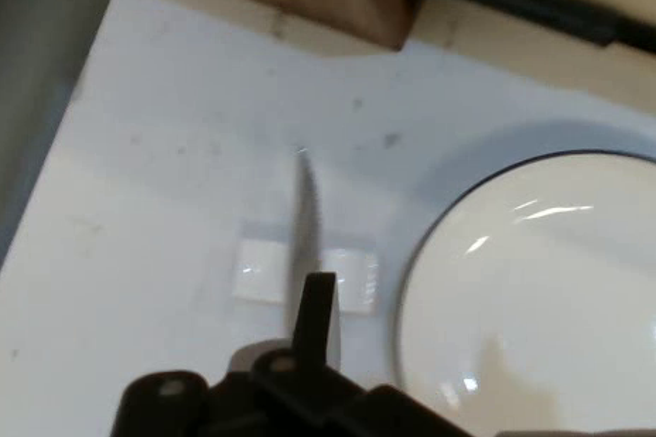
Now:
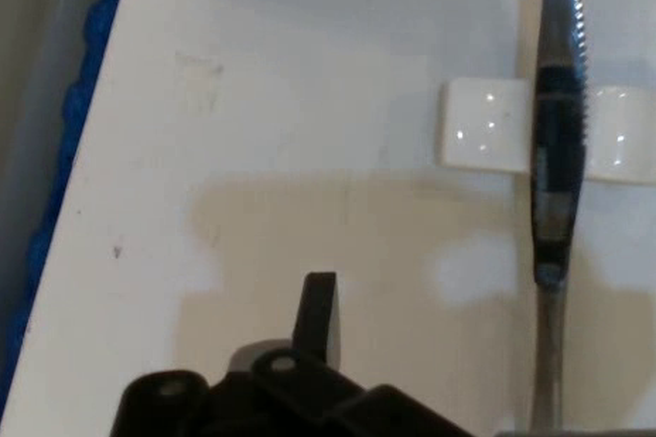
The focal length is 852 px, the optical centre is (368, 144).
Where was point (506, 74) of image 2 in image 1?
[281, 239]
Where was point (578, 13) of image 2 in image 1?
[326, 202]
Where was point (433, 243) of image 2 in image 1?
[226, 352]
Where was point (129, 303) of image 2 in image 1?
[17, 390]
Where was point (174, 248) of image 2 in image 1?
[53, 351]
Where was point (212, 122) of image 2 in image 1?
[89, 264]
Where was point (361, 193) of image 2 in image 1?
[182, 316]
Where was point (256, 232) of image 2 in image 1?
[110, 342]
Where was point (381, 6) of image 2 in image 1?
[207, 192]
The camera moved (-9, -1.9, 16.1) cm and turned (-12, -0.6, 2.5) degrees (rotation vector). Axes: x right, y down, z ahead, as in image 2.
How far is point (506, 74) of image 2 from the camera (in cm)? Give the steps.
Same point in image 1: (281, 239)
Lens distortion: small
With the camera's turn undone = (281, 239) rotated by (12, 0.6, -2.5) degrees = (290, 63)
Shift in x = 290 − 506 = -216 px
Pixels from centre = 290 − 368 = -78 px
Depth = (focal length × move right − pixels from centre × move ahead) ÷ shift = (852 × (-9) − (-78) × 16.1) ÷ (-216) = (-7668 − (-1255.8)) ÷ (-216) = -6412.2 ÷ (-216) = 29.7 cm
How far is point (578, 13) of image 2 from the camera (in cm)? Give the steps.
Same point in image 1: (326, 202)
Lens distortion: small
With the camera's turn undone = (326, 202) rotated by (12, 0.6, -2.5) degrees = (333, 24)
Shift in x = 333 − 578 = -245 px
Pixels from centre = 333 − 368 = -35 px
Depth = (focal length × move right − pixels from centre × move ahead) ÷ shift = (852 × (-9) − (-35) × 16.1) ÷ (-245) = (-7668 − (-563.5)) ÷ (-245) = -7104.5 ÷ (-245) = 29.0 cm
